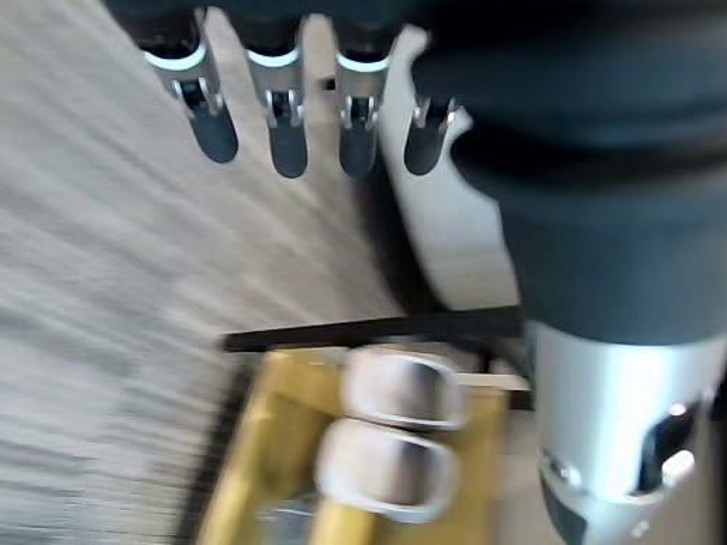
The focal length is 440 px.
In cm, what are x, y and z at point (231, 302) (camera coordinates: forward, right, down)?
(70.1, -21.3, 4.9)

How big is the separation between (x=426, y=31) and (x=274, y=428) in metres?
0.64

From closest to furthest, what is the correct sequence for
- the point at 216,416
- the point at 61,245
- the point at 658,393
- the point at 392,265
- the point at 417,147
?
the point at 658,393, the point at 417,147, the point at 61,245, the point at 216,416, the point at 392,265

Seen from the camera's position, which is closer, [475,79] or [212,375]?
[475,79]

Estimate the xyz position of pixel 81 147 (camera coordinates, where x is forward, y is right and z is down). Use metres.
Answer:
(0.544, -0.343, -0.150)

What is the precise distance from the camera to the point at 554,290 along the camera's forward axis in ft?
0.27

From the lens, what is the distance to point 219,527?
53.2cm

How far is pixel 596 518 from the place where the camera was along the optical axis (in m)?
0.11

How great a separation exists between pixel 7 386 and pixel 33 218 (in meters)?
0.19

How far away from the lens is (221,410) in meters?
0.67

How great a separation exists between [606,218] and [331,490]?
45.9 cm

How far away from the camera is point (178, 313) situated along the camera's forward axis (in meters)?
0.62

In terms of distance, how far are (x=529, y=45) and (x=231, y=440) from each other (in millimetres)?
729

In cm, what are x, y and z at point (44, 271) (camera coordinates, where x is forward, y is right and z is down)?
(49.7, -36.7, -0.1)

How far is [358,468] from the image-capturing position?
0.46 meters

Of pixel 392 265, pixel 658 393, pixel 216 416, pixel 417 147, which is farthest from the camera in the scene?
pixel 392 265

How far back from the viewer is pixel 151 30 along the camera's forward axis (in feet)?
0.30

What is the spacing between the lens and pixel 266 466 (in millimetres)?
599

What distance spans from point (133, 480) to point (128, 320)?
0.22 m

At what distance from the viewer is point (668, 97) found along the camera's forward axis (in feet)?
0.18

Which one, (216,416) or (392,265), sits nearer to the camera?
(216,416)

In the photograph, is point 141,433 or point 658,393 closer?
point 658,393

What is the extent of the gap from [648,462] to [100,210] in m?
0.61
